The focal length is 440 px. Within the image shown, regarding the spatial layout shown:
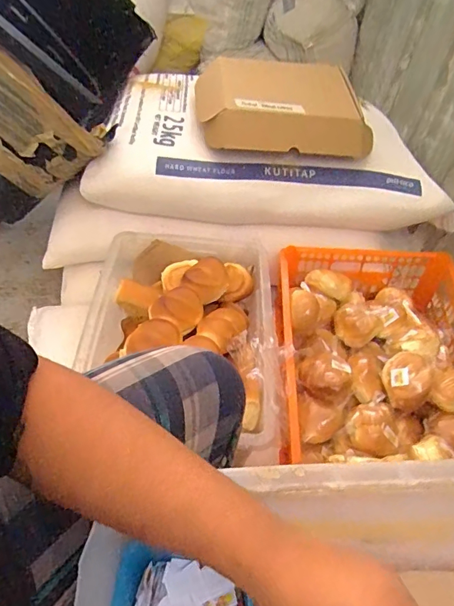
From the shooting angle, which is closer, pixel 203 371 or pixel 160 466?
pixel 160 466

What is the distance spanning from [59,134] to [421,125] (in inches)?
32.55

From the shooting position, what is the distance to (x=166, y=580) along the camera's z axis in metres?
0.408

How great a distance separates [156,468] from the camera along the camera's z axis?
261mm

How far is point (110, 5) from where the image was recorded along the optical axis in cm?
100.0

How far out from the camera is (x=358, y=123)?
824 mm

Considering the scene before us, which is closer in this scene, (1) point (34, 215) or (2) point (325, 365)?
(2) point (325, 365)

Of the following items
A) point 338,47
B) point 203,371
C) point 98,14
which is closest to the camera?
point 203,371

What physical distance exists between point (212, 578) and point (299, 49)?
4.662 feet

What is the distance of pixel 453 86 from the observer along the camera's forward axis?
0.929 meters

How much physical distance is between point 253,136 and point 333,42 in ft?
2.849

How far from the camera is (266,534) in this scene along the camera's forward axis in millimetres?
246

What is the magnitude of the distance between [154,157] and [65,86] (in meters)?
0.182

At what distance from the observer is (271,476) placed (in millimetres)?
313

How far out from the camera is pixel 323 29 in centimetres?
142.0

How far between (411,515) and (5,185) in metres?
0.847

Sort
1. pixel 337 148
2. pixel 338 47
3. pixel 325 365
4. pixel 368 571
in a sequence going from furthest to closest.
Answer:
pixel 338 47
pixel 337 148
pixel 325 365
pixel 368 571

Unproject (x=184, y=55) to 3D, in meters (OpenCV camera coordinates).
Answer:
(-0.139, -0.818, 1.462)

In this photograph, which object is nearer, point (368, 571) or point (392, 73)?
point (368, 571)

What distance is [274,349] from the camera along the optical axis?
0.669 metres

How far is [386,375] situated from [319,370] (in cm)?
11.3

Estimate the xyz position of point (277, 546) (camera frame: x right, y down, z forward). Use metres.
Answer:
(0.028, 0.134, 0.243)

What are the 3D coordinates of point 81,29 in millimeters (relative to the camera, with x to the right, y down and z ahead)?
(-355, -666, 1077)
